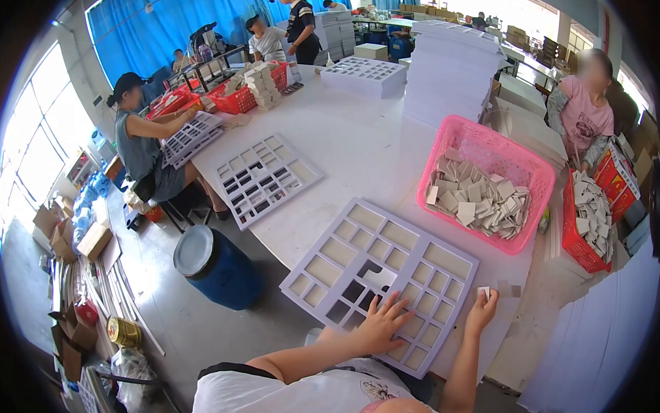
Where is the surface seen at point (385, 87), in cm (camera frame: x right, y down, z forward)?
(31.5, -68.3, 109.7)

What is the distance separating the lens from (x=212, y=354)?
114.0 centimetres

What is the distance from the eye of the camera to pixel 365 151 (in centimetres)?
85.7

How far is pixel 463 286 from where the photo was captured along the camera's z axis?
46.3 centimetres

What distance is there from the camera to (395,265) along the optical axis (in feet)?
1.753

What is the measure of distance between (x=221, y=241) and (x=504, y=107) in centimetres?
155.0

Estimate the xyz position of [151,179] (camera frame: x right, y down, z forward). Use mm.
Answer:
(-1129, -172, 1026)

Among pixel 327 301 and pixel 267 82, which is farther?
pixel 267 82

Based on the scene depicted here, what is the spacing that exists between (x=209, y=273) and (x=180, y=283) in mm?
1094

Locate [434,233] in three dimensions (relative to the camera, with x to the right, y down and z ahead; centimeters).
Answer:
(29.1, 7.6, 56.0)

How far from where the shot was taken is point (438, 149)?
1.830 feet

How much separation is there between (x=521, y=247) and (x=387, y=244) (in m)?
0.434

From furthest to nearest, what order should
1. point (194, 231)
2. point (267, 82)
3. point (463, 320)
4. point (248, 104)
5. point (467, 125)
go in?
1. point (248, 104)
2. point (267, 82)
3. point (194, 231)
4. point (467, 125)
5. point (463, 320)

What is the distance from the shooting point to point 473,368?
30.4 cm

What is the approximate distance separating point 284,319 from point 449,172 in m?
1.262

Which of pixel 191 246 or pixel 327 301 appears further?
pixel 191 246

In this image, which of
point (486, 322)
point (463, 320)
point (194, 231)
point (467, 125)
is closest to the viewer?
point (486, 322)

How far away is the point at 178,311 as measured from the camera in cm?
144.3

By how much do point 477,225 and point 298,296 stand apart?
553mm

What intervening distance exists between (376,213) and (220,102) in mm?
1334

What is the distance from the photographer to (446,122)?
1.702ft

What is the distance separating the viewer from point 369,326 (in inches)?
16.52

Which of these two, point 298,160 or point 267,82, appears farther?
point 267,82
